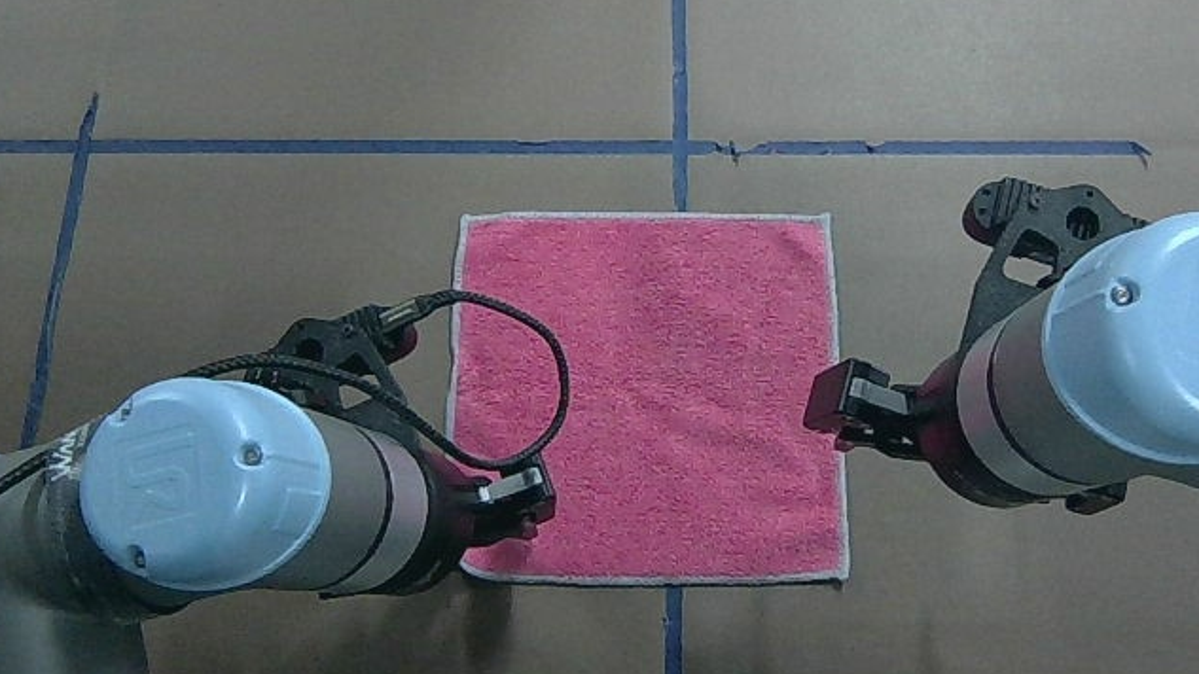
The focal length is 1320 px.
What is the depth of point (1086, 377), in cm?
41.4
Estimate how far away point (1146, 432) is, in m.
0.41
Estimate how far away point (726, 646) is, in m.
0.79
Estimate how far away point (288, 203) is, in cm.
88.4
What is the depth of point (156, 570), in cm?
46.7
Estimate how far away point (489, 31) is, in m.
0.93
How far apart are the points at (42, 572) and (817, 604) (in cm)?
43.9
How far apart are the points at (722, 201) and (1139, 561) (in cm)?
34.7
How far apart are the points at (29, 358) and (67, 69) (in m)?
0.21
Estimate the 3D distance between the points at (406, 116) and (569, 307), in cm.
18.2
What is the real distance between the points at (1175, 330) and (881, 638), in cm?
43.8
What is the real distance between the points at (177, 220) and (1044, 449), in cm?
62.9
